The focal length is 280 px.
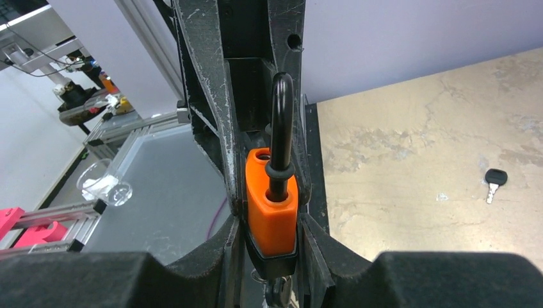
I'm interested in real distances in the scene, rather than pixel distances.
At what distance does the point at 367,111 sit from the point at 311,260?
0.593 meters

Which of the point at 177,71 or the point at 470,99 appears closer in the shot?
the point at 470,99

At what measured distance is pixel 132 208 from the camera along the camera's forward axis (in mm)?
649

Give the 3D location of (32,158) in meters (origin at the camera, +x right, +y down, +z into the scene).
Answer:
(-2.007, 0.008, 2.256)

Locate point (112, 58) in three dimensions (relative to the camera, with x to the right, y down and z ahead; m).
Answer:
(-0.499, -0.300, 0.835)

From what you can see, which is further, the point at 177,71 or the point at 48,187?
the point at 48,187

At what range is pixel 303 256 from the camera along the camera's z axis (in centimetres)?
9.9

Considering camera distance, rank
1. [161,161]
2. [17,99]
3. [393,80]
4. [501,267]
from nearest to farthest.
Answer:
[501,267] → [393,80] → [161,161] → [17,99]

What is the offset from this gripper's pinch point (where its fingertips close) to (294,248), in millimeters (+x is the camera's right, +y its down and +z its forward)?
(9, 11, -33)

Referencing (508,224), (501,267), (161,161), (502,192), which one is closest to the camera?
(501,267)

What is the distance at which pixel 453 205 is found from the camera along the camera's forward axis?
0.415 metres

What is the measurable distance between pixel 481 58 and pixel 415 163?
1.190 feet

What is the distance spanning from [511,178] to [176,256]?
22.39 inches

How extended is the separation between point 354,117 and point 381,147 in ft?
0.392

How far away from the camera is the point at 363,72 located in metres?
0.678

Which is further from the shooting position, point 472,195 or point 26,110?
point 26,110

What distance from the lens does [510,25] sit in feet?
1.928

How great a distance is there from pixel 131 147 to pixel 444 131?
2.675 feet

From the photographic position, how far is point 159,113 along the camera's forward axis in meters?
0.977

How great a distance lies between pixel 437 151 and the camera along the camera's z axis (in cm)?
49.2

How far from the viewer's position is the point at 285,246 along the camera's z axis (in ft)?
0.368

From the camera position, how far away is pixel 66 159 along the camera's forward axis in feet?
8.307

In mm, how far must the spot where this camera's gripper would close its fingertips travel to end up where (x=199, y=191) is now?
498

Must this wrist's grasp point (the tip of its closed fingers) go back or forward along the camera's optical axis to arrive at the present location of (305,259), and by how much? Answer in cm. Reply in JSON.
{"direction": "back", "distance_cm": 5.2}

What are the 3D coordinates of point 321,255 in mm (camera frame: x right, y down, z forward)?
(13, 27, 79)

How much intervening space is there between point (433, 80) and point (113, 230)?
2.619 ft

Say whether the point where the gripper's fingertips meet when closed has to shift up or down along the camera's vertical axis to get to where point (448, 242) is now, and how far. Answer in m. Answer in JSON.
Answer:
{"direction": "down", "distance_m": 0.091}
